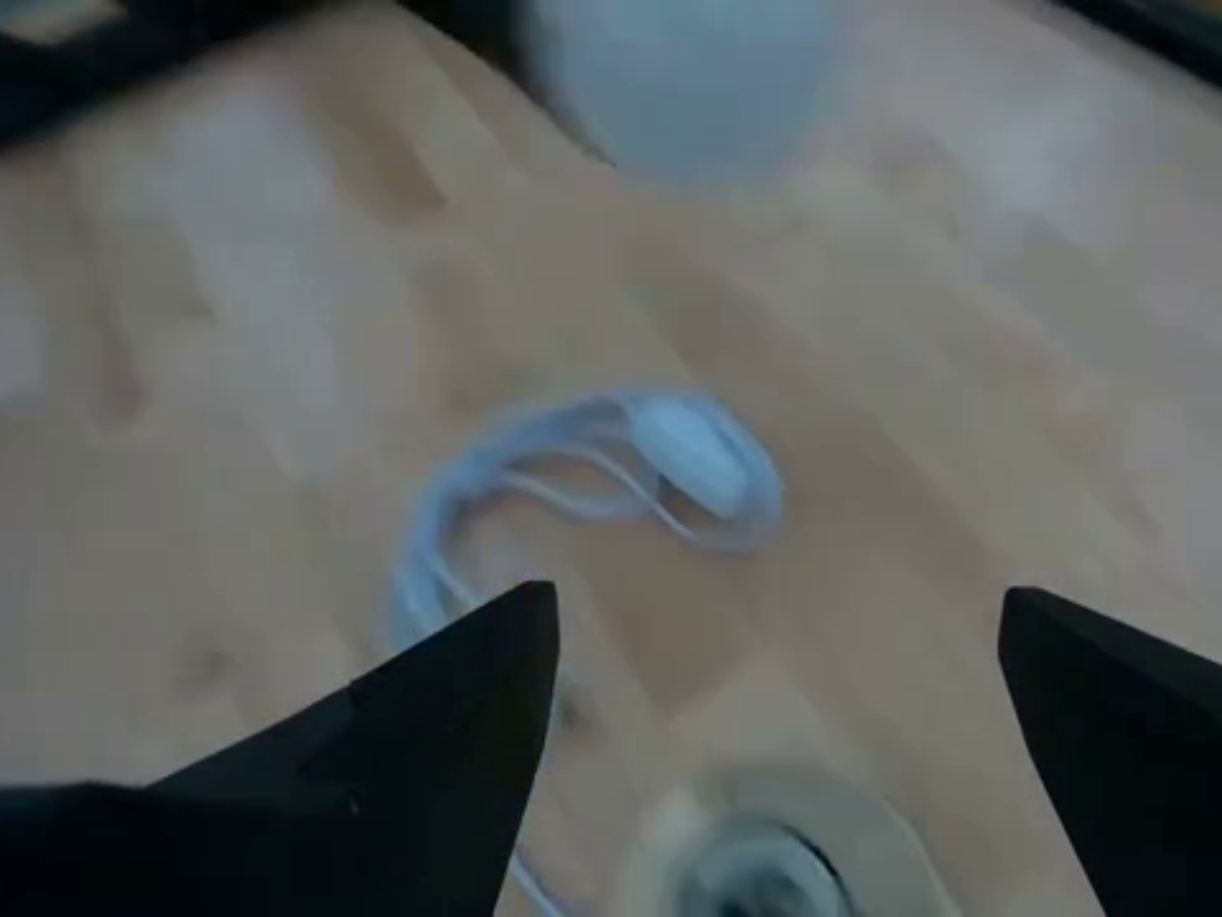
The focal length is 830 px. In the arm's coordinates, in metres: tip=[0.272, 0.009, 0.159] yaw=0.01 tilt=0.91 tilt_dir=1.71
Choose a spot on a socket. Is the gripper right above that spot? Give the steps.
Socket: pixel (759, 854)
Where the gripper would land: (831, 808)
Error right in the image: about -0.023 m
Error up in the image: about -0.013 m
Image right, in the arm's axes = (cos(yaw), sin(yaw)) = (cos(0.01), sin(0.01)) = (1.000, 0.010)
Image up, in the arm's axes = (-sin(yaw), cos(yaw)) = (-0.010, 1.000)
Move = error right * image right + error up * image up = -0.023 * (1.000, 0.010) + (-0.013) * (-0.010, 1.000) = (-0.023, -0.013) m
Target = tip + move = (0.272, 0.009) + (-0.023, -0.013) = (0.249, -0.004) m
Length of the move = sqrt((-0.023)^2 + (-0.013)^2) = 0.026 m
Lined up (within 0.02 m)? 0.026 >= 0.02, so no
